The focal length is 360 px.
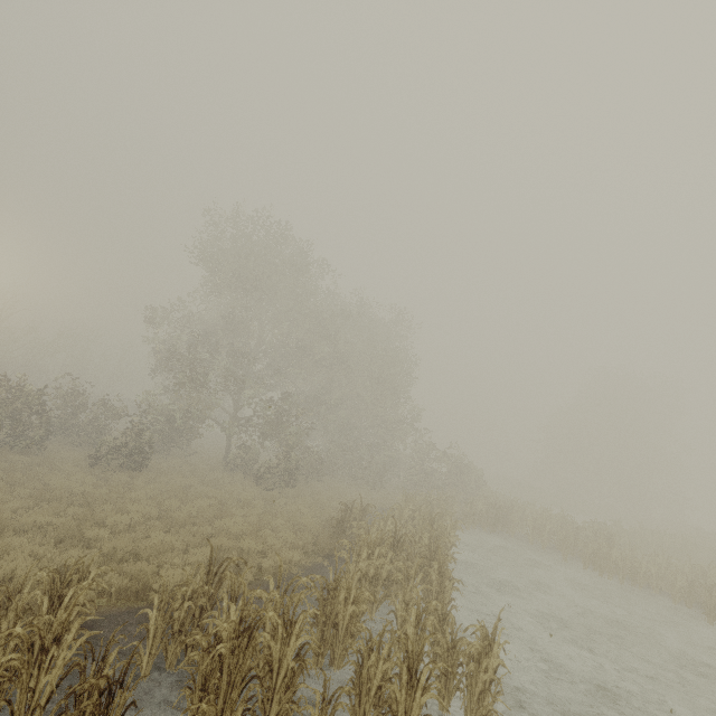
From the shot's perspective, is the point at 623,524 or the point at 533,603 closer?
the point at 533,603

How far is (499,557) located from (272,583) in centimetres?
1403

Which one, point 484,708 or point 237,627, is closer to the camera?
point 237,627

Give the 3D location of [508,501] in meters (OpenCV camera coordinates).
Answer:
(11.15, 10.65, 26.53)

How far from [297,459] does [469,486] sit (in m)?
14.4

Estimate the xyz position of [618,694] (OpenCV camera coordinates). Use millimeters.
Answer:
(5685, 7347, 7824)

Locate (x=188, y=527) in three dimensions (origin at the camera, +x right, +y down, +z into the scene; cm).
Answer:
(-512, 512, 1080)

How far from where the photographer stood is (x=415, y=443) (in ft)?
95.6

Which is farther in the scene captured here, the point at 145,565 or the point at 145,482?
the point at 145,482

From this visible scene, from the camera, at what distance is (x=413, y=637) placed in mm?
6305

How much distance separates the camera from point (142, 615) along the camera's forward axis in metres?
7.12

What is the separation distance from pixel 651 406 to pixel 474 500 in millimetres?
34701

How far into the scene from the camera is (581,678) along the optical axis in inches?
320

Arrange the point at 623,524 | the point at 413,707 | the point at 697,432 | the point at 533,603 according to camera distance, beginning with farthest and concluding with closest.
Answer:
the point at 697,432 > the point at 623,524 > the point at 533,603 > the point at 413,707

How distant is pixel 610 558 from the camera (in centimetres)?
1620

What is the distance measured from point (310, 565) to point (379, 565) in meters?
3.15

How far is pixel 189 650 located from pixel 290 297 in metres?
23.4

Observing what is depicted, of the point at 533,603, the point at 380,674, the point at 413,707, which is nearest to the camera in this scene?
the point at 413,707

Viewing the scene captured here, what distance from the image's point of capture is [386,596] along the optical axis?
29.1ft

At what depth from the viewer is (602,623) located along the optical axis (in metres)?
11.4

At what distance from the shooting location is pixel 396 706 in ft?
15.9
